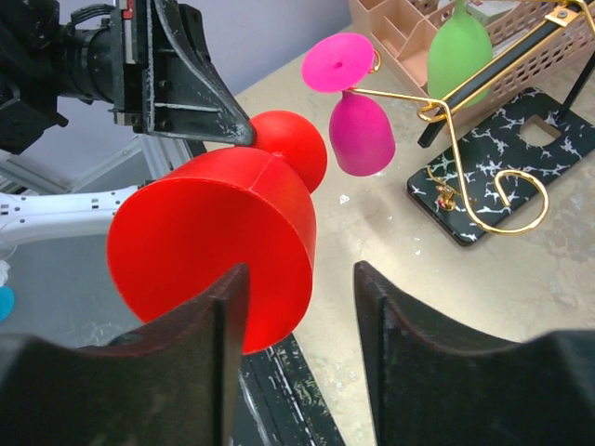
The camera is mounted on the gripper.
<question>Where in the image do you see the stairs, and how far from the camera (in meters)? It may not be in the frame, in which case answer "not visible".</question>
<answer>not visible</answer>
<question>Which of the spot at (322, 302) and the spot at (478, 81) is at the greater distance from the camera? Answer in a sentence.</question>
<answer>Measured from the camera, the farther of the spot at (322, 302) and the spot at (478, 81) is the spot at (322, 302).</answer>
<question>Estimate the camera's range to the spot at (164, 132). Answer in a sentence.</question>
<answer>Seen from the camera, the spot at (164, 132) lies at a depth of 0.285m.</answer>
